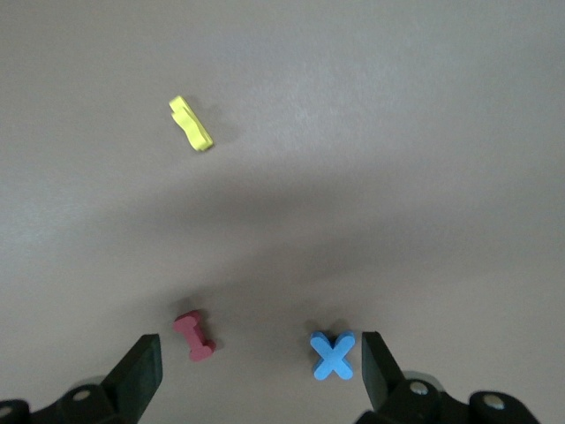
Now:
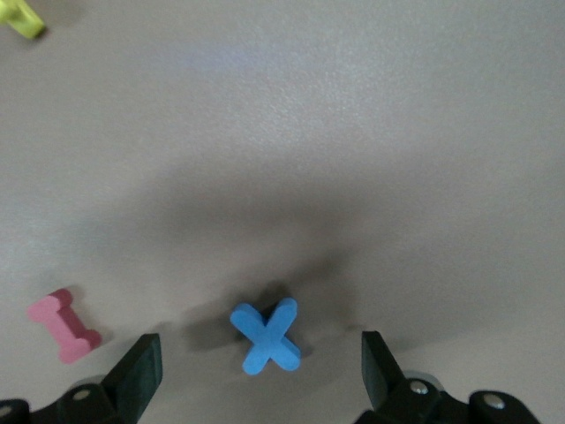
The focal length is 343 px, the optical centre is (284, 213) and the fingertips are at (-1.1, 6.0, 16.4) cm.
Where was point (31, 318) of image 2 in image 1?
[175, 329]
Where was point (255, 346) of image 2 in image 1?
[324, 361]
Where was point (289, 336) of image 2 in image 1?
[347, 356]
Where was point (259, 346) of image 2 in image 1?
[326, 361]
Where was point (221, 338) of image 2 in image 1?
[299, 353]
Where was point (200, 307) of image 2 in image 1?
[287, 331]
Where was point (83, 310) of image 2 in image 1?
[207, 326]
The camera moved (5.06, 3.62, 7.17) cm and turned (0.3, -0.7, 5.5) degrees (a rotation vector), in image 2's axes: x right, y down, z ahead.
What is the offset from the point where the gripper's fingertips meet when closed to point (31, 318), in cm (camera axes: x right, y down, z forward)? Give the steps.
Match in image 1: (175, 329)
Lens distortion: small
With the camera's turn undone = (175, 329) rotated by (-0.3, 0.7, -5.5) degrees = (191, 340)
Shift in x = 191 − 31 = 160 px
Pixels from centre = 191 − 284 = -93 px
Depth = (focal length × move right − pixels from centre × move ahead) / shift = (343 × 5.06 − (-93) × 7.17) / 160 = (1735.58 − (-666.81)) / 160 = 2402.39 / 160 = 15.0 cm
Right of the camera ≈ -11.2 cm
Down from the camera ≈ 4.7 cm
Offset = (right, down, depth) − fingertips = (-11.2, 4.7, 15.0) − (-1.1, 6.0, 16.4) = (-10.1, -1.3, -1.4) cm
Between the fingers? no
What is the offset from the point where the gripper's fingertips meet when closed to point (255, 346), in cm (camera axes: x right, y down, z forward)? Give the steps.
Match in image 1: (324, 361)
Lens distortion: small
With the camera's turn undone = (324, 361) rotated by (-0.3, 0.7, -5.5) degrees = (342, 359)
Shift in x = 342 − 255 = 87 px
Pixels from centre = 342 − 284 = 58 px
Depth = (focal length × move right − pixels from centre × move ahead) / shift = (343 × 5.06 − 58 × 7.17) / 87 = (1735.58 − 415.86) / 87 = 1319.72 / 87 = 15.2 cm
Right of the camera = (x − centre x) × depth / focal length = (255 − 284) × 15.2 / 343 = -1.3 cm
Down from the camera = (y − centre y) × depth / focal length = (346 − 213) × 15.2 / 343 = 5.9 cm
Offset = (right, down, depth) − fingertips = (-1.3, 5.9, 15.2) − (-1.1, 6.0, 16.4) = (-0.2, -0.1, -1.2) cm
Between the fingers? yes
